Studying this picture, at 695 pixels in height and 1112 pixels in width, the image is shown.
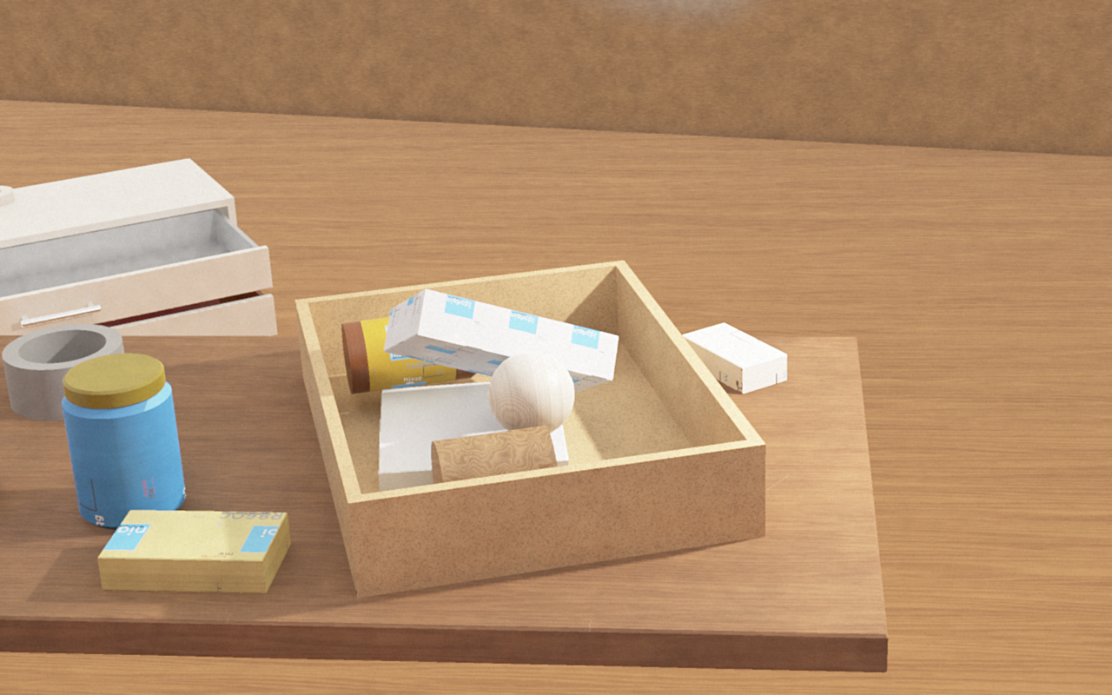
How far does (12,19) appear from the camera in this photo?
18.582 feet

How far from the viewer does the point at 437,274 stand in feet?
13.69

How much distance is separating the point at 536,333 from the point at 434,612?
273mm

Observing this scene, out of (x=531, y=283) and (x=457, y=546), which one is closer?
(x=457, y=546)

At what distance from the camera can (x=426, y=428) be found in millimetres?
1481

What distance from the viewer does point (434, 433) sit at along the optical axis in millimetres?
1472

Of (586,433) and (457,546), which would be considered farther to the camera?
(586,433)

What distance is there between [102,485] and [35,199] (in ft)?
6.81

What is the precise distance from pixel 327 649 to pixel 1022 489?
2061 millimetres

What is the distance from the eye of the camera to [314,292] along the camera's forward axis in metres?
4.10

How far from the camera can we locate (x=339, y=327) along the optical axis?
1624mm

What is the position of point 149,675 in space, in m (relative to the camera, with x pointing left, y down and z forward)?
(0.595, 0.480, 2.681)

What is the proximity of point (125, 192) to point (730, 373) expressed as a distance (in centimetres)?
201.5

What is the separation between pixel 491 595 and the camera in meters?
1.28

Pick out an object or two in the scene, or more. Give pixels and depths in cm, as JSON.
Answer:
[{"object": "box", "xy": [195, 552], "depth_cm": 129.9}, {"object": "jar", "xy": [122, 438], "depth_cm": 135.7}]

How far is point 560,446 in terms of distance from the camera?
1440 millimetres

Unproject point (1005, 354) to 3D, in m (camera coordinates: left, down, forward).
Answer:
(-0.887, 0.015, 3.614)

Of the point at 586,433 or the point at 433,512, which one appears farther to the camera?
the point at 586,433
